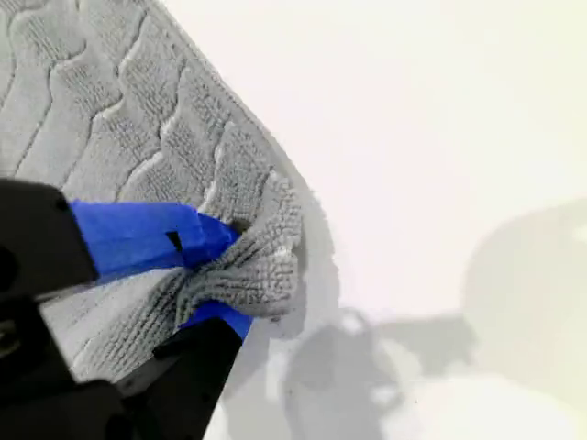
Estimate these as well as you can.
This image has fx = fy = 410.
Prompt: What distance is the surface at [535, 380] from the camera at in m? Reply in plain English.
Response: It's roughly 0.117 metres from the lens.

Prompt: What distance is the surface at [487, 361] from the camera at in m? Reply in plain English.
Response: It's roughly 0.123 metres from the lens.

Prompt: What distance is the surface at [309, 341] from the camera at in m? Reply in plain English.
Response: It's roughly 0.149 metres from the lens.

